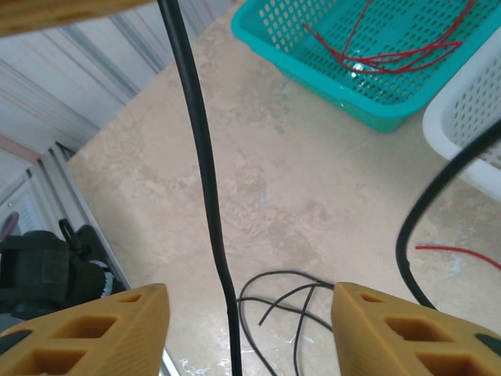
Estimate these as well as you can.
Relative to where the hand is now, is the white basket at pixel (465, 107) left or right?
right
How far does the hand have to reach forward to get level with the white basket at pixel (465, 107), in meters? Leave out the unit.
0.221
